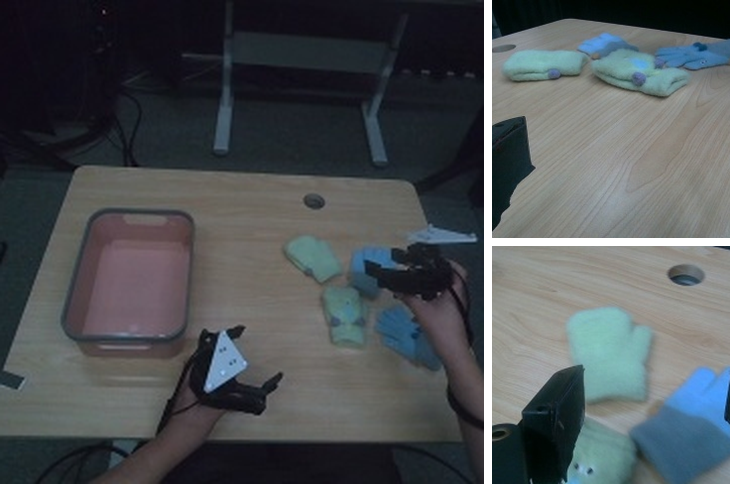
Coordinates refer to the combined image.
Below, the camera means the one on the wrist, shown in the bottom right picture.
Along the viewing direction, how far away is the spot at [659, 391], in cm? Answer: 23.6 centimeters
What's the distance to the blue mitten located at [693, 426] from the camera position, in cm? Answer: 19.7 centimeters
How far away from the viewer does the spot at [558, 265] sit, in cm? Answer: 37.9 centimeters
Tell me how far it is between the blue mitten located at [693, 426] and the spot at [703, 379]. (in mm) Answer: 52 millimeters
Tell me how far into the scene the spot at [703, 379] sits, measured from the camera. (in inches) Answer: 9.1 inches
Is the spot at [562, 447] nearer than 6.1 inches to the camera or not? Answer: Yes
